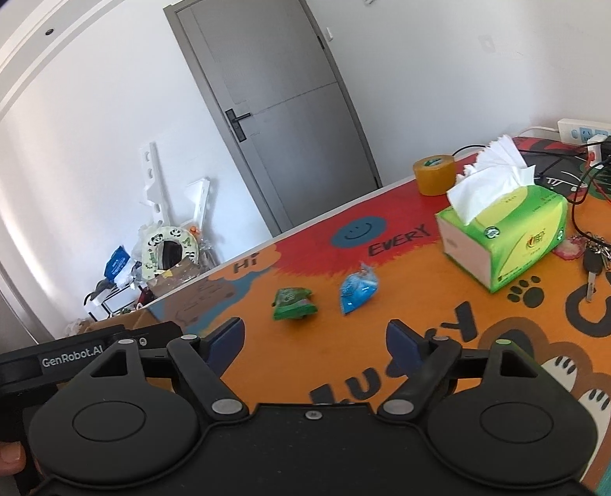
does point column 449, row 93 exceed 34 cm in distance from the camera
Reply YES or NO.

YES

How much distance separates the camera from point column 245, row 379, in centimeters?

28.8 cm

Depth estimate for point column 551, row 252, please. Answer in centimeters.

23.9 cm

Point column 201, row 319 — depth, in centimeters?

43.2 cm

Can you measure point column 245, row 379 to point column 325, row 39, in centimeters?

194.2 cm

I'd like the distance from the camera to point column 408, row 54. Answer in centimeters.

88.9 cm

